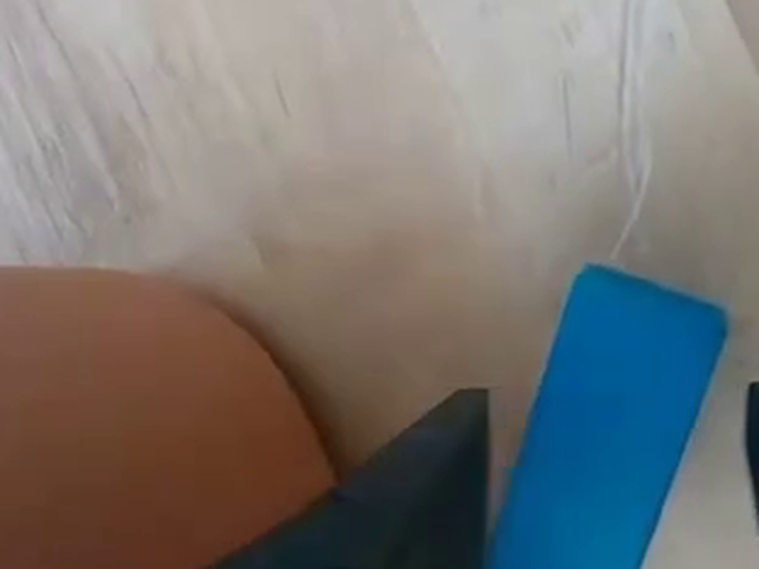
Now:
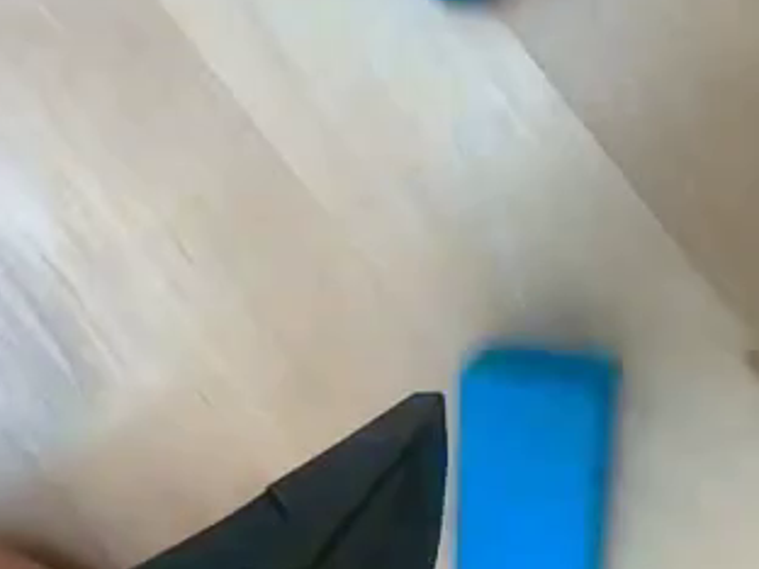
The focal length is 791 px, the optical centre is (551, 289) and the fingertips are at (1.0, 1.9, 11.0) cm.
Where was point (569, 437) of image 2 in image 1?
[673, 370]
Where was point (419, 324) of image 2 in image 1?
[522, 229]
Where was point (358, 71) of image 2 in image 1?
out of view
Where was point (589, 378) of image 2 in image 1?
[696, 319]
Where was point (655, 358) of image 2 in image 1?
out of view
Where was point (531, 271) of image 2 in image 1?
[657, 201]
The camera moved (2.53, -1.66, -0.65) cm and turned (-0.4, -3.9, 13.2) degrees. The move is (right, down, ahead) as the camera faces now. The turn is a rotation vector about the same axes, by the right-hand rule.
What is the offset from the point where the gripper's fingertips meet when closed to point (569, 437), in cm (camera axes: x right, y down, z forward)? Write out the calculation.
Match in image 1: (673, 370)
Lens distortion: small
Corrected for the turn = (673, 370) rotated by (0.4, 3.9, -13.2) degrees = (743, 329)
Shift in x = 743 − 569 = 174 px
Pixels from centre = 743 − 551 = 192 px
Depth = (focal length × move right − pixels from centre × move ahead) ÷ shift = (791 × 2.53 − 192 × (-0.65)) ÷ 174 = (2001.23 − (-124.8)) ÷ 174 = 2126.03 ÷ 174 = 12.2 cm
Right of the camera = (x − centre x) × depth ÷ focal length = (569 − 551) × 12.2 ÷ 791 = 0.3 cm
Down from the camera = (y − centre y) × depth ÷ focal length = (437 − 289) × 12.2 ÷ 791 = 2.3 cm
Offset = (right, down, depth) − fingertips = (0.3, 2.3, 12.2) − (1.0, 1.9, 11.0) = (-0.7, 0.4, 1.2) cm
Between the fingers? maybe
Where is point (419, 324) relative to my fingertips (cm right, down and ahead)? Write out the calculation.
Match in image 1: (522, 229)
Lens distortion: small
Corrected for the turn = (522, 229) rotated by (0.4, 3.9, -13.2) degrees = (562, 226)
Shift in x = 562 − 419 = 143 px
Pixels from centre = 562 − 551 = 11 px
Depth = (focal length × move right − pixels from centre × move ahead) ÷ shift = (791 × 2.53 − 11 × (-0.65)) ÷ 143 = (2001.23 − (-7.15)) ÷ 143 = 2008.38 ÷ 143 = 14.0 cm
Right of the camera = (x − centre x) × depth ÷ focal length = (419 − 551) × 14.0 ÷ 791 = -2.3 cm
Down from the camera = (y − centre y) × depth ÷ focal length = (324 − 289) × 14.0 ÷ 791 = 0.6 cm
Offset = (right, down, depth) − fingertips = (-2.3, 0.6, 14.0) − (1.0, 1.9, 11.0) = (-3.3, -1.3, 3.0) cm
Between the fingers? no
